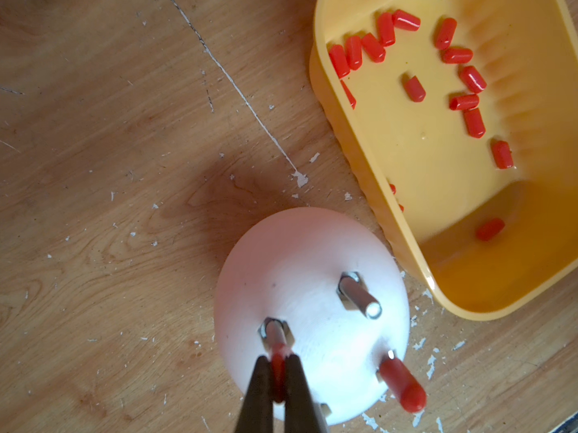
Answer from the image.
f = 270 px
how far the white rounded plastic dome seen at (x=305, y=270) from the protruding screws seen at (x=359, y=297)
3.0 cm
how far the surface at (x=288, y=59) from the fitted red sleeve seen at (x=402, y=384)
21.9 cm
how far the surface at (x=269, y=375) from the surface at (x=205, y=47)
22.0 cm
how far the surface at (x=180, y=399) from the surface at (x=460, y=189)
29.9 cm
